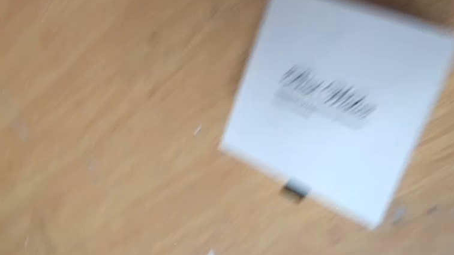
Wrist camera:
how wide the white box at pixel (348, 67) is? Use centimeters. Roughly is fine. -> ~8cm
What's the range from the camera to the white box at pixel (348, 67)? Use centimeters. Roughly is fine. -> ~17cm
